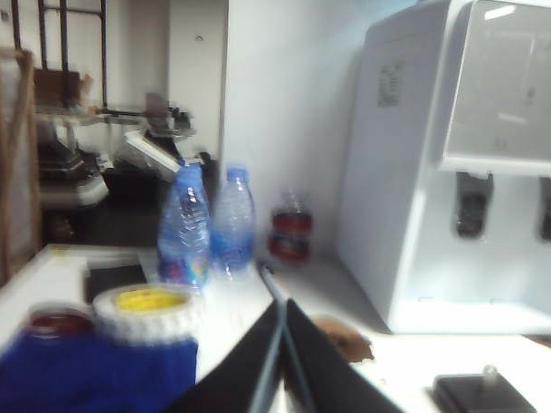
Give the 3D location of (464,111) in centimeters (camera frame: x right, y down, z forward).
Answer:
(18.6, -9.3, 40.8)

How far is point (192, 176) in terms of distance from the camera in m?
0.52

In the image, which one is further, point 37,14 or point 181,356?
point 37,14

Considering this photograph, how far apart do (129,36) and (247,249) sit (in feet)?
10.36

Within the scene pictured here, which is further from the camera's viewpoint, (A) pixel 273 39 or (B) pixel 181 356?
(A) pixel 273 39

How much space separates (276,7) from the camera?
0.58 metres

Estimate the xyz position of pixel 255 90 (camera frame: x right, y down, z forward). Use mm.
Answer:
(-29, -170, 609)

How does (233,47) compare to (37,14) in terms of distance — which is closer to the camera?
(233,47)

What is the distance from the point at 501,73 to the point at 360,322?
0.32 meters

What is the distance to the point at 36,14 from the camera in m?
2.77

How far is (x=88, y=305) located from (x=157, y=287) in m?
0.08

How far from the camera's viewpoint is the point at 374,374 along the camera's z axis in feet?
1.39

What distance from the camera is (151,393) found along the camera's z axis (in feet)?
1.12

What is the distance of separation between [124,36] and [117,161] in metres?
1.12

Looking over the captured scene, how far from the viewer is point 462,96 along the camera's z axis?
15.83 inches

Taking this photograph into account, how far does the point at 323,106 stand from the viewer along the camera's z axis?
2.055 feet

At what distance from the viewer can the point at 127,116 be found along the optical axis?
10.361 ft
